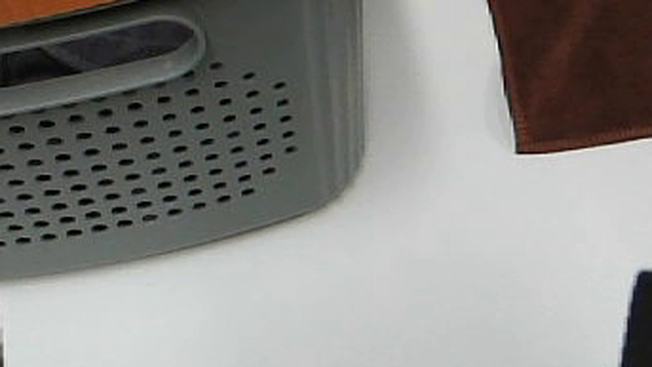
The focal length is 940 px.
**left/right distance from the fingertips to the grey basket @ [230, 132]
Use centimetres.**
left: 2.7

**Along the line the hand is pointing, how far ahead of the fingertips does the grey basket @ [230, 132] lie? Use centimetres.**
22.6

